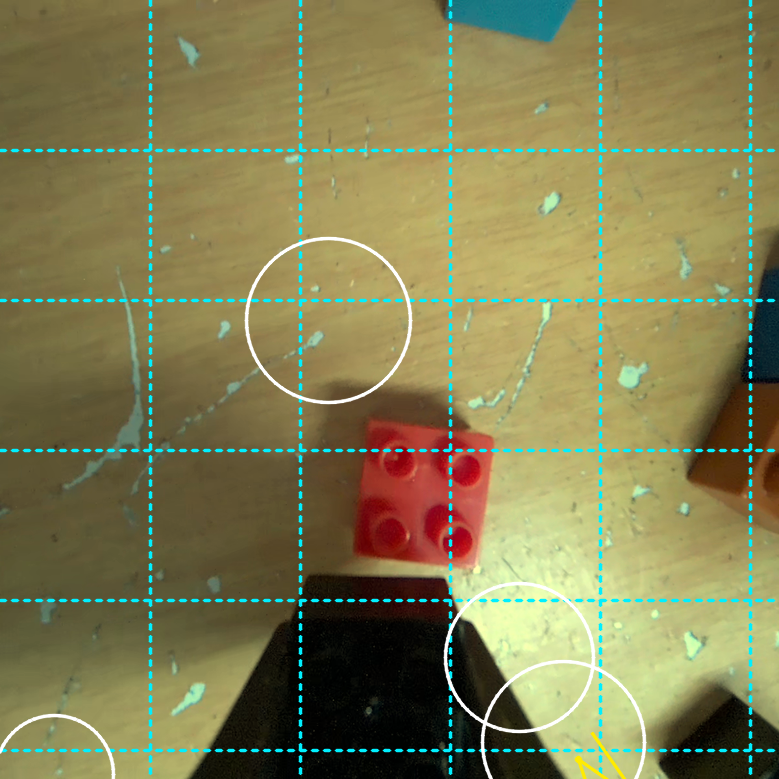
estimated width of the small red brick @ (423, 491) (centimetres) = 3
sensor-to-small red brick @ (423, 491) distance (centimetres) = 11
